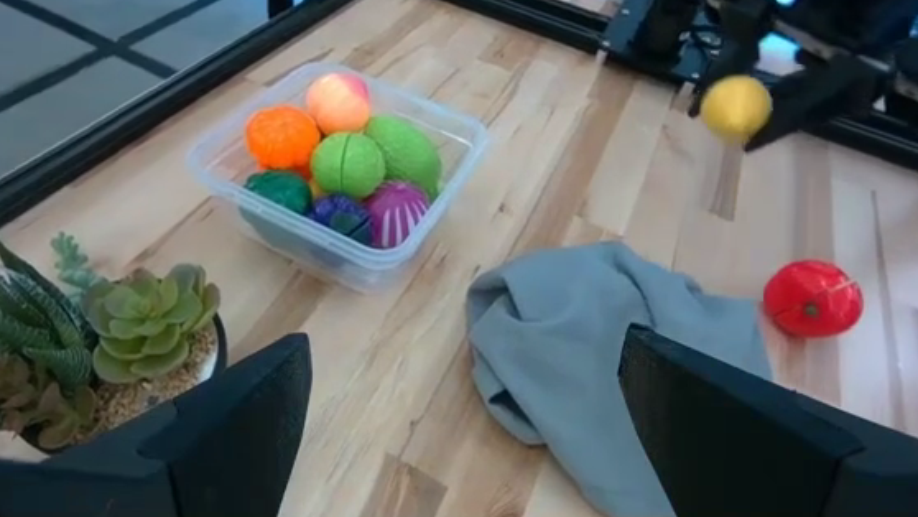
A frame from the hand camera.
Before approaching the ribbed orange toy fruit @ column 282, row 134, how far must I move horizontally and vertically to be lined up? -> 10.3 centimeters to the left, then 1.1 centimeters up
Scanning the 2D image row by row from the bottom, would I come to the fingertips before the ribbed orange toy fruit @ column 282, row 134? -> yes
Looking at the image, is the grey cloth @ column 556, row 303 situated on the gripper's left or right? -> right
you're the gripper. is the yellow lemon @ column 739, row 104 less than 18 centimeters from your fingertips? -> no
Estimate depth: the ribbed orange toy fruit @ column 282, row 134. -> about 37.2 centimeters
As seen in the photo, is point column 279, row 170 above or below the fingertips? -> above
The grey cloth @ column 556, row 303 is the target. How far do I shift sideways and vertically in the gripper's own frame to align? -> 7.9 centimeters to the right, then 8.4 centimeters down
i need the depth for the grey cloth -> about 33.3 centimeters
